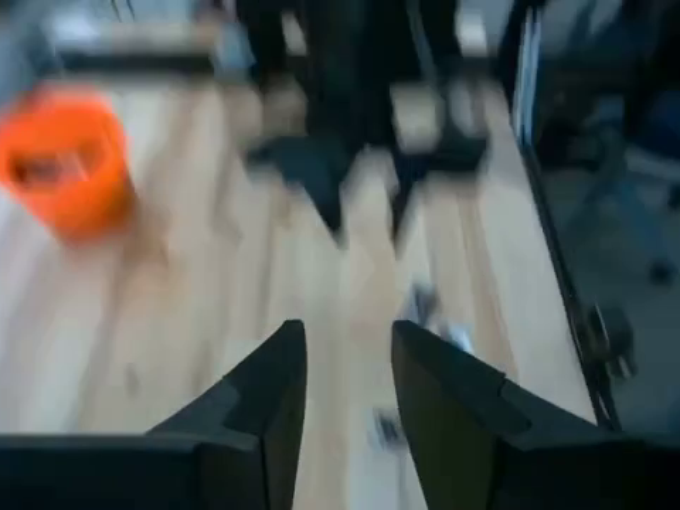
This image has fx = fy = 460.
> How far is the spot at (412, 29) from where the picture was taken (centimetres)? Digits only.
22.6
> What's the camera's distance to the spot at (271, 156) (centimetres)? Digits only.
35.5
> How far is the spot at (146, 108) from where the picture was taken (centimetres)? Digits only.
66.9
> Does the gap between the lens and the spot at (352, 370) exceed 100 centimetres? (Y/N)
N
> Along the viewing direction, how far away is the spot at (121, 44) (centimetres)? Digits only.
74.1
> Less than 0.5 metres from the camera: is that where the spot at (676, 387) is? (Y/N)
N
